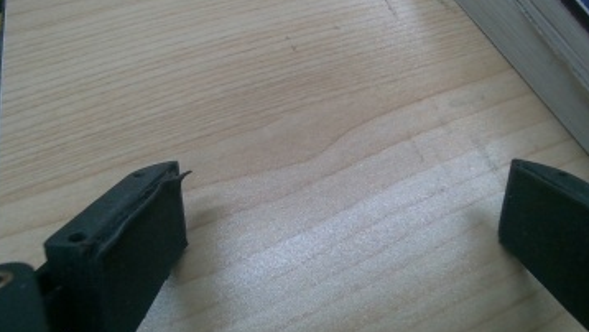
From this vantage point, how far off is the bare wooden table @ <283, 124>? Reply in plain English.

Somewhere near 4.6 inches.

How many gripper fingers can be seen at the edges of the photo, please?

Two gripper fingers.

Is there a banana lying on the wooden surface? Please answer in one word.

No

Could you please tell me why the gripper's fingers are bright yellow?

They're actually black.

